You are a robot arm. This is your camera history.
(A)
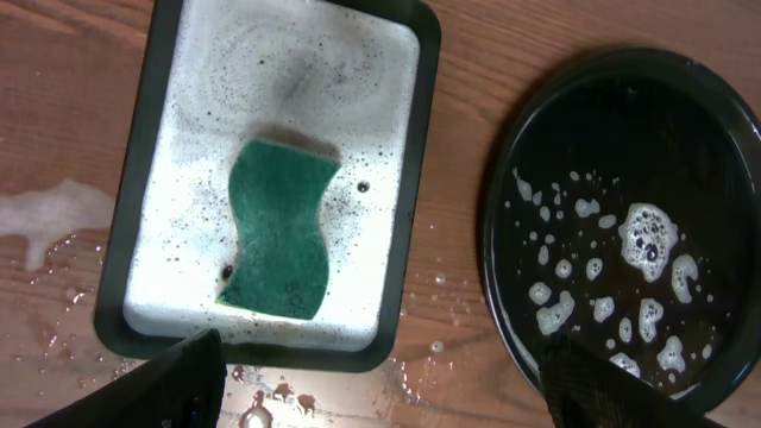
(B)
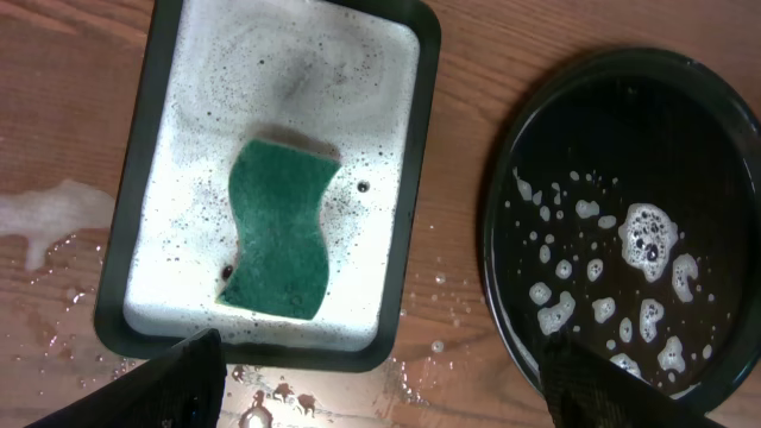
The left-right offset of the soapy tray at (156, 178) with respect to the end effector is fifteen centimetres to the left.
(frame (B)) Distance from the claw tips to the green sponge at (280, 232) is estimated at eighteen centimetres.
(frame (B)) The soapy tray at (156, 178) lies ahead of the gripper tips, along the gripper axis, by seventeen centimetres.
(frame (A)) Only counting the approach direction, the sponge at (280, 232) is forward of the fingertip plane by sixteen centimetres.
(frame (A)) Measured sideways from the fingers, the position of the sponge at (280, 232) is seven centimetres to the left.
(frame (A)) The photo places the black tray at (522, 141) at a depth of thirty-three centimetres.
